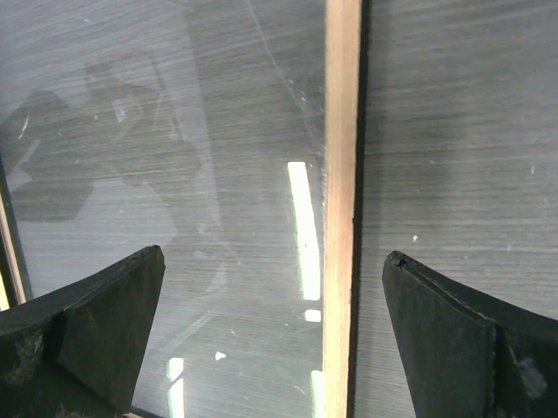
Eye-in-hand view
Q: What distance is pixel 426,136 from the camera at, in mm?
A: Estimated at 186 millimetres.
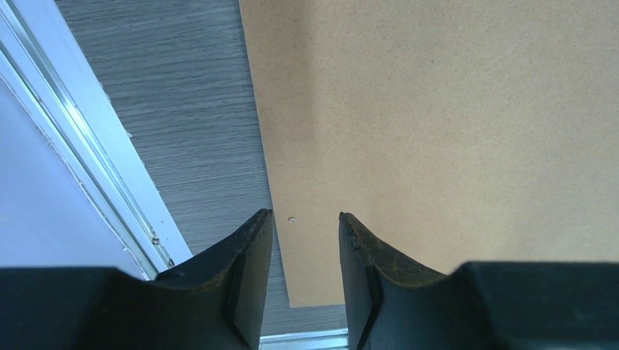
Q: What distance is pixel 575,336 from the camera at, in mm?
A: Estimated at 30 millimetres.
